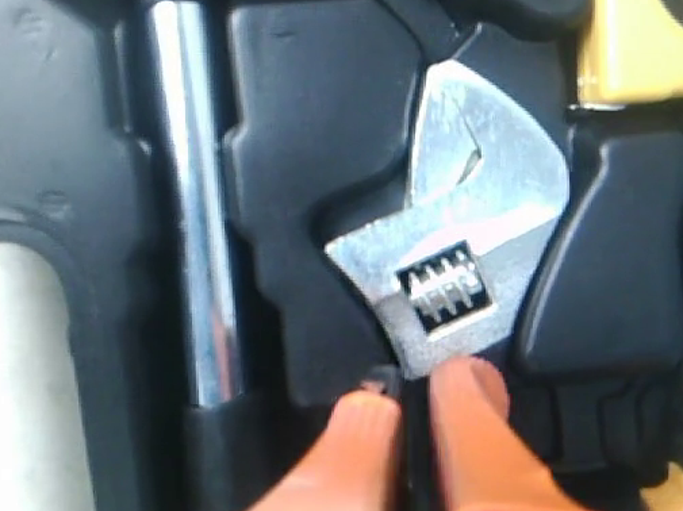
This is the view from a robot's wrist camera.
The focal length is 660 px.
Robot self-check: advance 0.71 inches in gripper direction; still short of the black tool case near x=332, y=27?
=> Yes
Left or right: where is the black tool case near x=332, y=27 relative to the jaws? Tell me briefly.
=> Confirmed: left.
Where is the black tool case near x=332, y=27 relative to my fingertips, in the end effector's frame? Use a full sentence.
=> Shift 0.6 inches to the left, 2.5 inches up and 1.3 inches forward.
